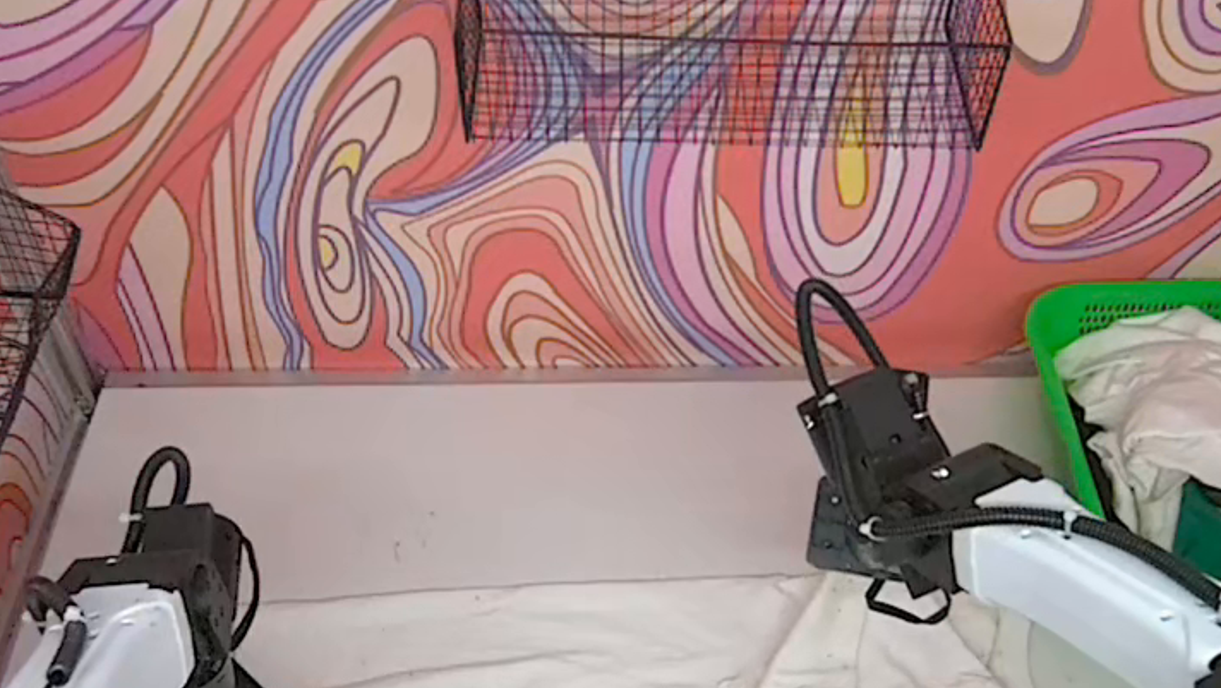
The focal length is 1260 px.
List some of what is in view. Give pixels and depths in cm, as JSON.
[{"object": "white cloth in basket", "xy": [1163, 400], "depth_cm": 106.4}]
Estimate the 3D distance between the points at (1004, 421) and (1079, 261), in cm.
16.4
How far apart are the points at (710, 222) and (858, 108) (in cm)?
16.9
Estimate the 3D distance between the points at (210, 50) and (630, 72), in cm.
34.3
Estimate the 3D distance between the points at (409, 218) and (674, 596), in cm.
42.5
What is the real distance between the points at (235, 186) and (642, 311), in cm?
39.3
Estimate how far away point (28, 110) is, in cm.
104.1
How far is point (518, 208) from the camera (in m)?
1.14
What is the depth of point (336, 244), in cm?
117.0
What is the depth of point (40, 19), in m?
0.99
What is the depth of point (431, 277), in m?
1.20
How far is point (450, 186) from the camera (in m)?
1.12
